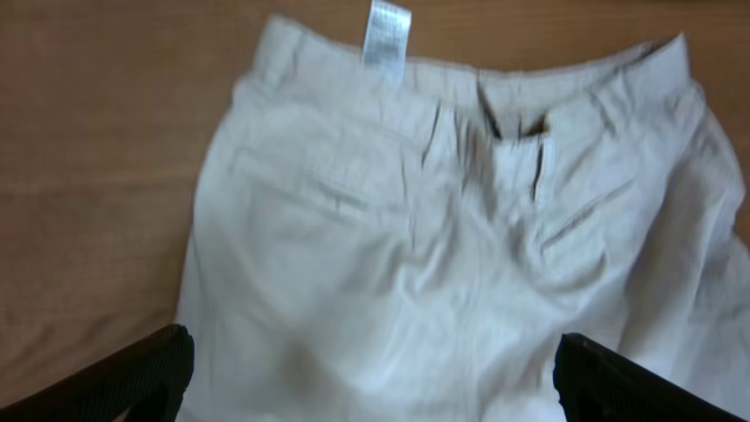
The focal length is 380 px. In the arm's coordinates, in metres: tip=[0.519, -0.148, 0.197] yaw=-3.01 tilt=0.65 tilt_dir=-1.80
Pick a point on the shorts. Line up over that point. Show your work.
Shorts: at (454, 216)
Spot straight below the gripper: (305, 293)
Gap right in the picture ≈ 0.121 m
Gap up in the picture ≈ 0.063 m
Picture right, in the arm's axes = (cos(yaw), sin(yaw)) = (cos(-3.01), sin(-3.01)) = (-0.991, -0.131)
Picture up, in the arm's axes = (-sin(yaw), cos(yaw)) = (0.131, -0.991)
Move = gap right · picture right + gap up · picture up = 0.121 · (-0.991, -0.131) + 0.063 · (0.131, -0.991) = (-0.112, -0.078) m
Goal = tip + move = (0.519, -0.148) + (-0.112, -0.078) = (0.407, -0.226) m
Length of the move = √((-0.112)² + (-0.078)²) = 0.136 m
Lined up to begin with (within 0.02 m)? 0.136 ≥ 0.02, so no
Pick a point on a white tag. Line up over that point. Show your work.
White tag: at (389, 22)
Spot straight below the gripper: (305, 293)
Gap right in the picture ≈ 0.063 m
Gap up in the picture ≈ 0.230 m
Picture right, in the arm's axes = (cos(yaw), sin(yaw)) = (cos(-3.01), sin(-3.01)) = (-0.991, -0.131)
Picture up, in the arm's axes = (-sin(yaw), cos(yaw)) = (0.131, -0.991)
Move = gap right · picture right + gap up · picture up = 0.063 · (-0.991, -0.131) + 0.230 · (0.131, -0.991) = (-0.032, -0.236) m
Goal = tip + move = (0.519, -0.148) + (-0.032, -0.236) = (0.487, -0.384) m
Length of the move = √((-0.032)² + (-0.236)²) = 0.238 m
Lined up to begin with (within 0.02 m)? 0.238 ≥ 0.02, so no
